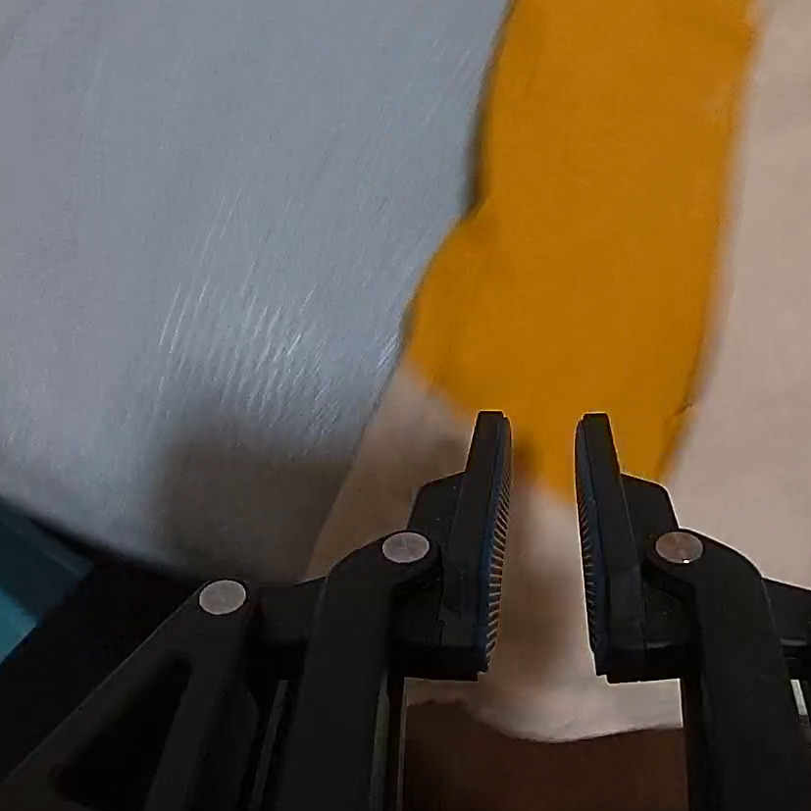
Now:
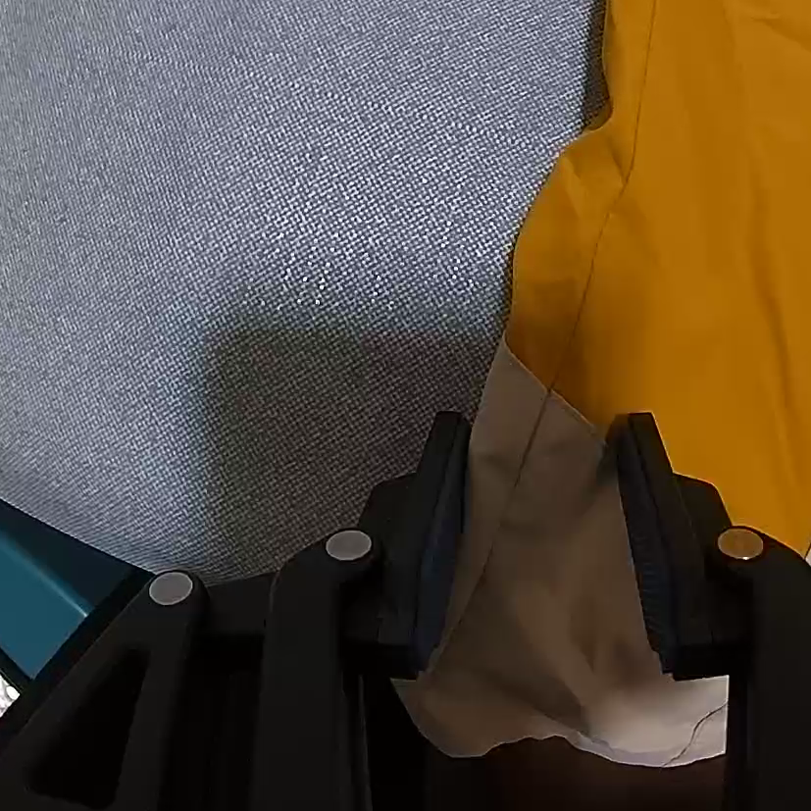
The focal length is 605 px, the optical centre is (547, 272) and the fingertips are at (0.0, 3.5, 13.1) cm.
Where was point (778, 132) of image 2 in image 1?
[609, 219]
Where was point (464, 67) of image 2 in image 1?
[379, 166]
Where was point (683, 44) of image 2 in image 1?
[542, 150]
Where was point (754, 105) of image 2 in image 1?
[592, 198]
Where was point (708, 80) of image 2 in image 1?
[559, 178]
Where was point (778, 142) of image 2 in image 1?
[608, 227]
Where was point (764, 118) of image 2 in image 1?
[599, 208]
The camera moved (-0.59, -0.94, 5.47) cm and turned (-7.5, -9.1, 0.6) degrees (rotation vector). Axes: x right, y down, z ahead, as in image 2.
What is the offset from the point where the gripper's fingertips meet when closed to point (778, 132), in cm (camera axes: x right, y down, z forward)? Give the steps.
Same point in image 1: (609, 219)
Lens distortion: too large to triangulate
Depth by eye ~ 14.4 cm
Right of the camera ~ 5.9 cm
Down from the camera ~ -3.6 cm
From the fingertips = (right, down, depth) - fingertips = (5.9, -3.6, 14.4) - (0.0, 3.5, 13.1) = (5.9, -7.1, 1.3) cm
Between the fingers? no
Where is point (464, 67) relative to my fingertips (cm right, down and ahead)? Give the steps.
Same point in image 1: (379, 166)
Lens distortion: too large to triangulate
Depth by eye ~ 14.0 cm
Right of the camera ~ -2.0 cm
Down from the camera ~ -5.0 cm
From the fingertips = (right, down, depth) - fingertips = (-2.0, -5.0, 14.0) - (0.0, 3.5, 13.1) = (-2.0, -8.5, 0.9) cm
Between the fingers? no
